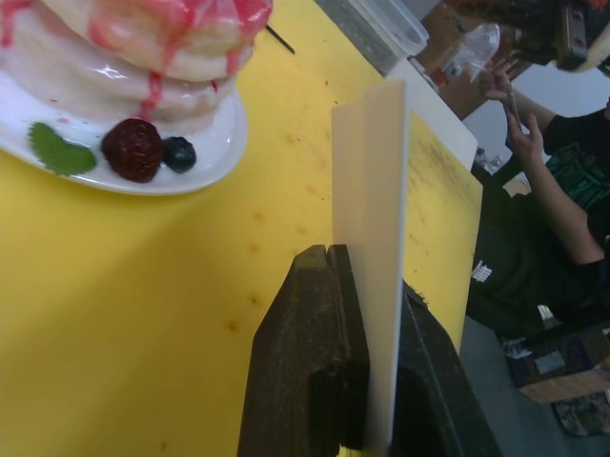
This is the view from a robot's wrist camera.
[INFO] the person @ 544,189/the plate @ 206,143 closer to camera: plate
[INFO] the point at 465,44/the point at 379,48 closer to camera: point at 379,48
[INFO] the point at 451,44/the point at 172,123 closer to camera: point at 172,123
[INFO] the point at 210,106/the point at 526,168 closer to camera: point at 210,106
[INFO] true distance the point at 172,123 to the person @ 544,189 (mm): 967
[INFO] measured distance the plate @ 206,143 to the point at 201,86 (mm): 25
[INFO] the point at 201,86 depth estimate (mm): 123
